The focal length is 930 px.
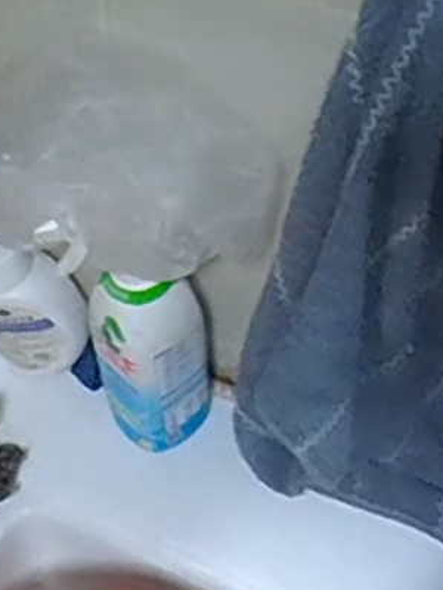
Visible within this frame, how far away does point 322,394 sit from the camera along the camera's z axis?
555 mm

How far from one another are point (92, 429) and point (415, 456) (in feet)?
0.770

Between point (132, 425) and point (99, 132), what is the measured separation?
0.815 ft

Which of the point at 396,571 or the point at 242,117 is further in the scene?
the point at 396,571

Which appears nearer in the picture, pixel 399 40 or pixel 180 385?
pixel 399 40

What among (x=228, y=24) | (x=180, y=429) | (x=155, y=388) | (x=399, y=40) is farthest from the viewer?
(x=180, y=429)

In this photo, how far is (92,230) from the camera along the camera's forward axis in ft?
1.594

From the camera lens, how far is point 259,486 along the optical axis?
2.146 ft

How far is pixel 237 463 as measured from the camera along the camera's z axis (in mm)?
664

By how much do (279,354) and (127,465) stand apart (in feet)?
0.561

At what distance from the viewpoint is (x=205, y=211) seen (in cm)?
49.5

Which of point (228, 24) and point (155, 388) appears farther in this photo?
point (155, 388)

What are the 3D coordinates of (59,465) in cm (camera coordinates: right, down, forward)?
(-11.6, 12.1, 67.2)

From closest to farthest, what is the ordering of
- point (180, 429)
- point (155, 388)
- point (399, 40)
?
point (399, 40), point (155, 388), point (180, 429)

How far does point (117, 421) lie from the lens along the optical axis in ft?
2.269

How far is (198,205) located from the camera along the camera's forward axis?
49.6cm

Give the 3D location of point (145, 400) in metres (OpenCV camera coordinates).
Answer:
(-0.051, 0.070, 0.626)

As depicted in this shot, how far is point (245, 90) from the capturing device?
488mm

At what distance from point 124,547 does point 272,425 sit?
0.142m

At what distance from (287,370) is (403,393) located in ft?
0.254

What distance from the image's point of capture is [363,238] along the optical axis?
1.556 feet

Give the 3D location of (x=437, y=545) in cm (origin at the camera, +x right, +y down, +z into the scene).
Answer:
(14.5, 16.7, 63.2)

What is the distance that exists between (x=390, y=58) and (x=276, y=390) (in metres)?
0.239
